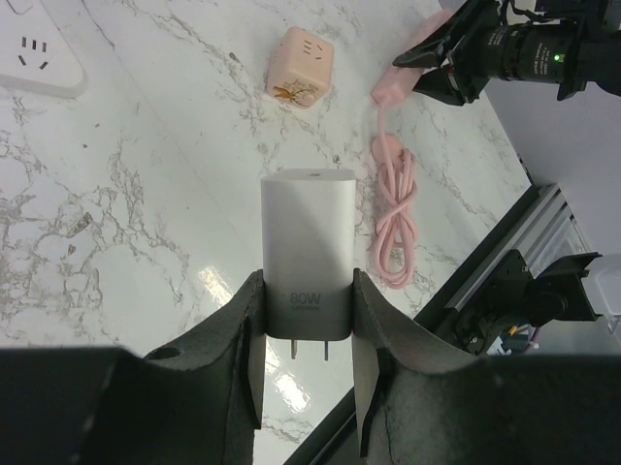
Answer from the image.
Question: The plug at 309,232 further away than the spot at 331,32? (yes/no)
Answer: no

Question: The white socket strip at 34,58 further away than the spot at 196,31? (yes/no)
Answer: no

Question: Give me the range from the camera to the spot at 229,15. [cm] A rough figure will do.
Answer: 43

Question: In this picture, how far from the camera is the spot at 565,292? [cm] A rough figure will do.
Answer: 45

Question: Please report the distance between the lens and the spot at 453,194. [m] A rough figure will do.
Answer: 0.57

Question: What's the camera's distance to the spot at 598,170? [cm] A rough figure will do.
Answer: 66

